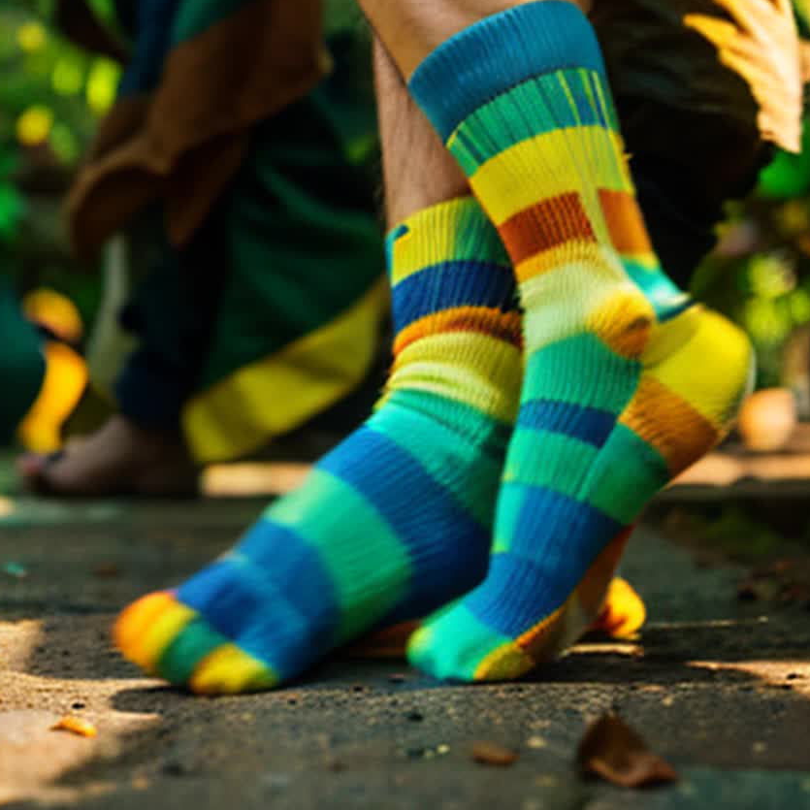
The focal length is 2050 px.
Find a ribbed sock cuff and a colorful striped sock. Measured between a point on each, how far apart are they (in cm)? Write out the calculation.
Ribbed sock cuff: pixel (502, 58), depth ≈ 100.4 cm
Colorful striped sock: pixel (571, 337), depth ≈ 99.9 cm
Difference in the image plane ≈ 14.0 cm
Depth difference = 100.4 − 99.9 = 0.5 cm
Total distance = √(difference in the image plane² + depth difference²) = √(14.0² + 0.5²) = 14.0 cm
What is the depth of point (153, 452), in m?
1.809
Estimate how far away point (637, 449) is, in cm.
100.5
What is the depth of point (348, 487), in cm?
103.5
